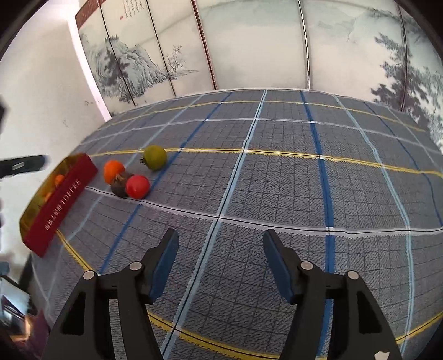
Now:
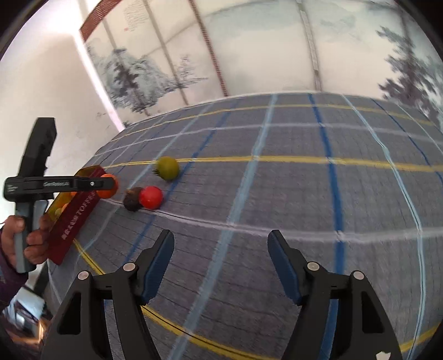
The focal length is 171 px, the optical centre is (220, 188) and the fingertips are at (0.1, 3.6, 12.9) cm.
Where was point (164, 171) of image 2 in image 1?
[151, 160]
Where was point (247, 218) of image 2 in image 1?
[236, 210]
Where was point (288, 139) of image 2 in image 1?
[278, 134]
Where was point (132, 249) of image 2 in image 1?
[116, 240]
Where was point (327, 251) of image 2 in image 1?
[318, 245]
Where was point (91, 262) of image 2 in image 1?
[74, 254]
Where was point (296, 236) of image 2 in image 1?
[286, 230]
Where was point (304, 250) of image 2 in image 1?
[295, 244]
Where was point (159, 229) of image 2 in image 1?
[146, 220]
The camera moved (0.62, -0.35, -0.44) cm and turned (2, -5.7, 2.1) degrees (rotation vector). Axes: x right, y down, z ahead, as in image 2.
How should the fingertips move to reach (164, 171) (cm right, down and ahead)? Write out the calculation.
In image 1: (151, 160)
Lens distortion: small
With the camera's turn undone = (151, 160) rotated by (-2, 5.7, -2.1) degrees = (170, 169)
Parallax in x = 170 - 164 = 6 px, too small to triangulate
Estimated depth ≈ 23.6 cm
Right of the camera ≈ -8.1 cm
Down from the camera ≈ -2.5 cm
From the fingertips = (right, down, depth) - fingertips = (-8.1, -2.5, 23.6) - (0.1, 3.6, 12.9) = (-8.2, -6.1, 10.7) cm
Between the fingers? no
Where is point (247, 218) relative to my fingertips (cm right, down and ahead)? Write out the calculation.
In image 1: (236, 210)
Lens distortion: small
With the camera's turn undone = (236, 210) rotated by (-2, 5.7, -2.1) degrees = (254, 216)
Parallax in x = 254 - 247 = 7 px, too small to triangulate
Estimated depth ≈ 16.6 cm
Right of the camera = (x - centre x) × depth / focal length = (247 - 220) × 16.6 / 171 = 2.6 cm
Down from the camera = (y - centre y) × depth / focal length = (218 - 188) × 16.6 / 171 = 2.9 cm
From the fingertips = (right, down, depth) - fingertips = (2.6, 2.9, 16.6) - (0.1, 3.6, 12.9) = (2.5, -0.7, 3.7) cm
Between the fingers? no
